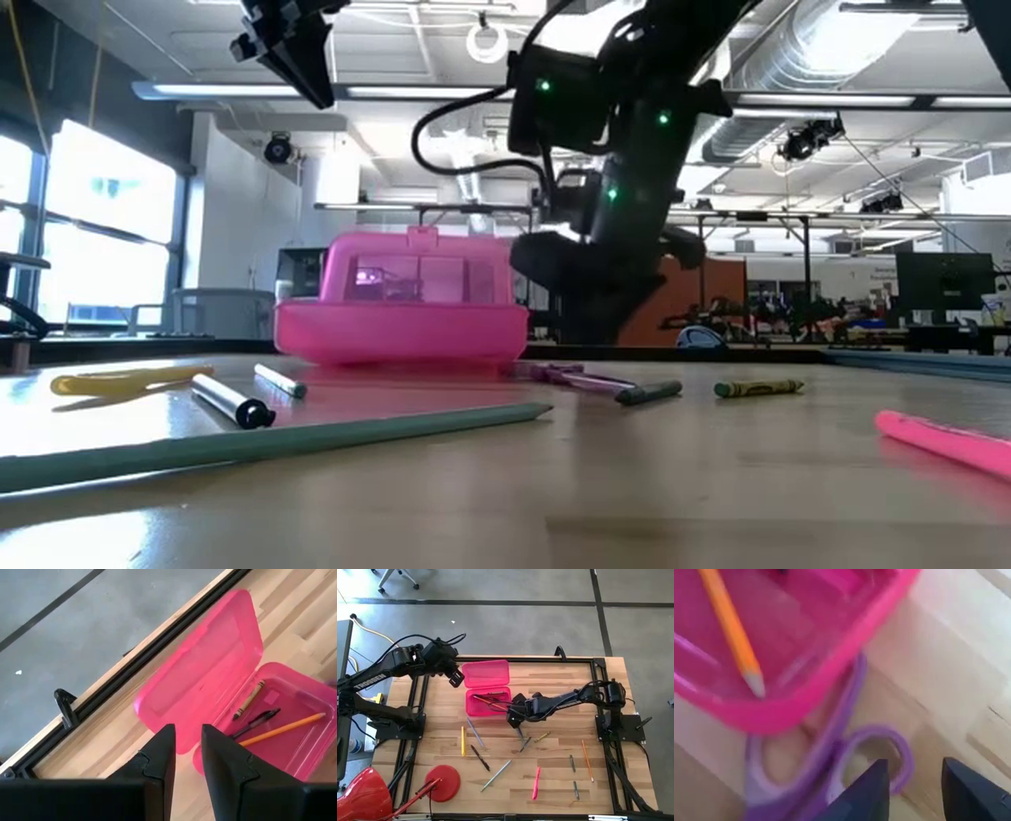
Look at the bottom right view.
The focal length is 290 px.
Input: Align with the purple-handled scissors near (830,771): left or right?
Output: left
